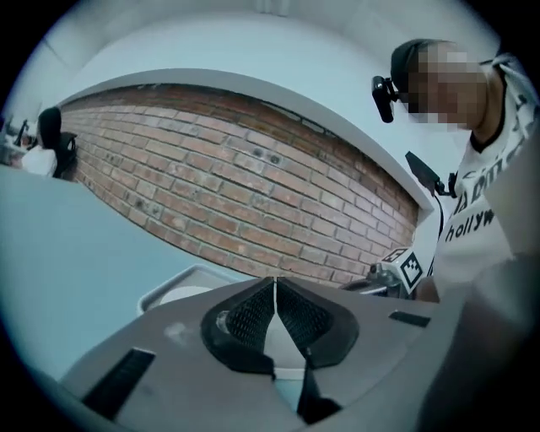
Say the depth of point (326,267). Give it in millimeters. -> approximately 493 mm
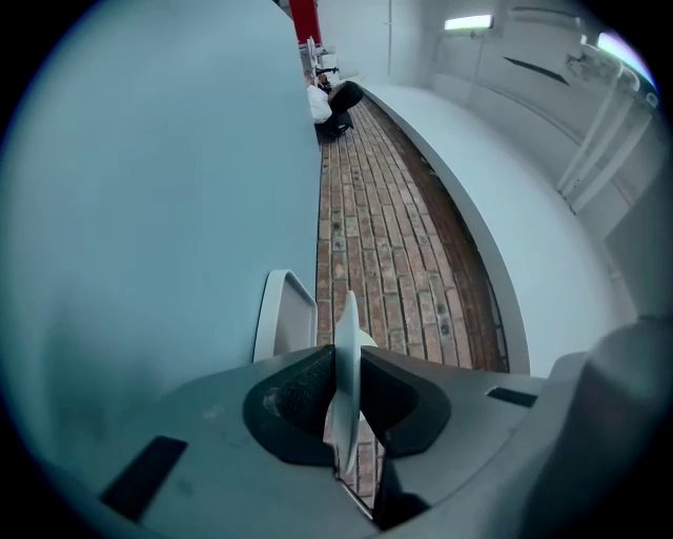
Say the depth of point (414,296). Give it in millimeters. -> approximately 530 mm
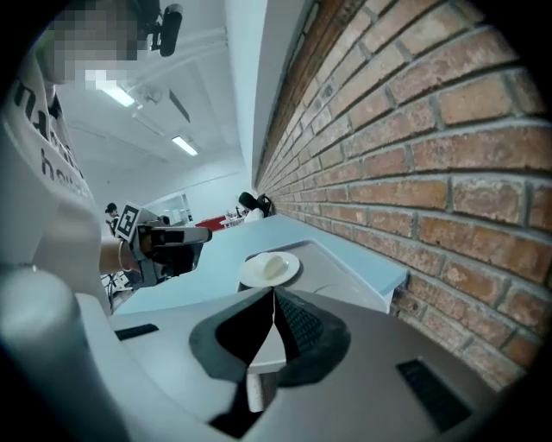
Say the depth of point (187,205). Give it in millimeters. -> approximately 4097 mm
